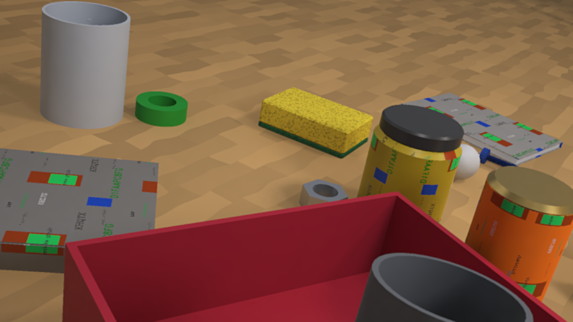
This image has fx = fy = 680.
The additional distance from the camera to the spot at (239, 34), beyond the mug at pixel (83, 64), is 45.6 centimeters.
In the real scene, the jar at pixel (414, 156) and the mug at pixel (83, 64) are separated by 34.0 centimeters, point to point.
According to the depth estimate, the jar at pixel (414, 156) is 58.8 centimeters from the camera.
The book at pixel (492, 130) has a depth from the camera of 90.2 centimeters.
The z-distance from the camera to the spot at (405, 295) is 34.1 centimeters.
